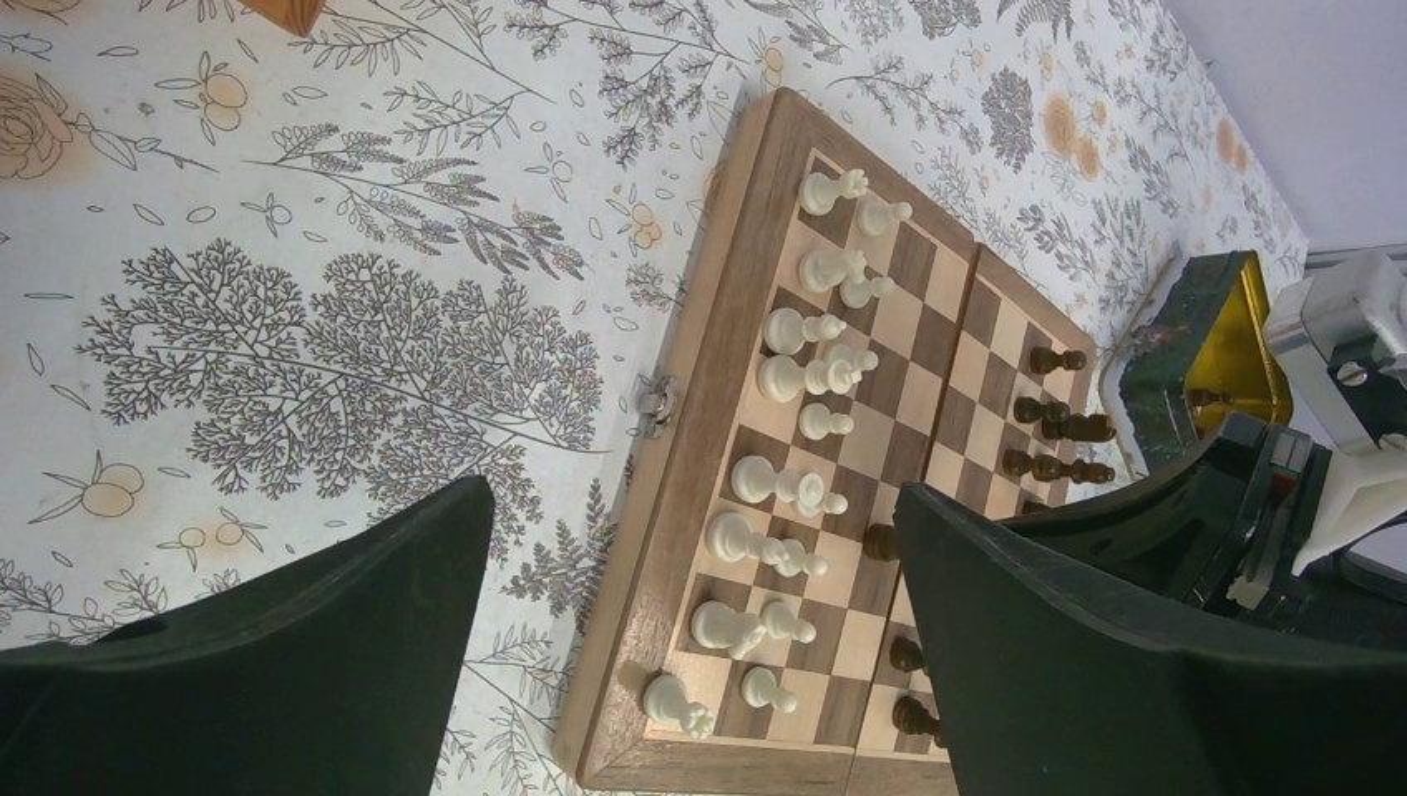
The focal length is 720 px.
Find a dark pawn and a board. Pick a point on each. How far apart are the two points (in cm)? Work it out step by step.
Dark pawn: pixel (1027, 410), depth ≈ 39.9 cm
Board: pixel (774, 753), depth ≈ 30.5 cm
Offset in the image plane ≈ 21.1 cm
Depth offset = 39.9 − 30.5 = 9.4 cm
Straight-line distance = √(offset in the image plane² + depth offset²) = √(21.1² + 9.4²) = 23.1 cm
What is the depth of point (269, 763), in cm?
7.3
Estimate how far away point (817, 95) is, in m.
0.343
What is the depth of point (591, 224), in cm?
27.5
